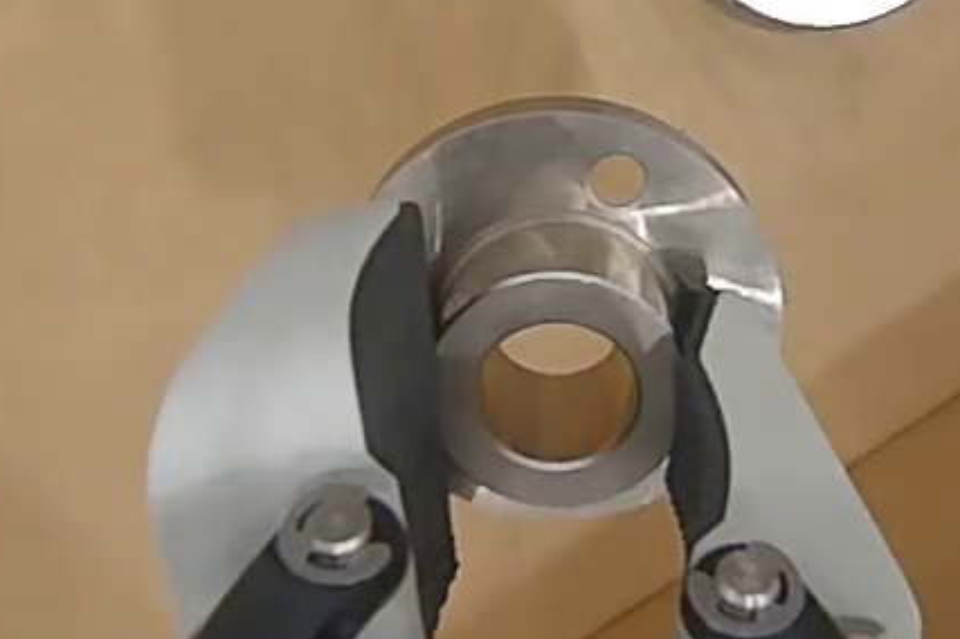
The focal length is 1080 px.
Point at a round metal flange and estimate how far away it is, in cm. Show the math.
Position in the image: (565, 210)
Opposite edges: (542, 101), (645, 499)
Apparent size = sqrt((645 - 542)^2 + (499 - 101)^2) = 411 px
Real size: about 4.9 cm
Depth = focal length * real size / apparent size = 1080 * 4.9 / 411 = 12.9 cm
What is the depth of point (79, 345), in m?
0.198
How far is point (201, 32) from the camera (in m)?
0.183
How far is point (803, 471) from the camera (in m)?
0.102
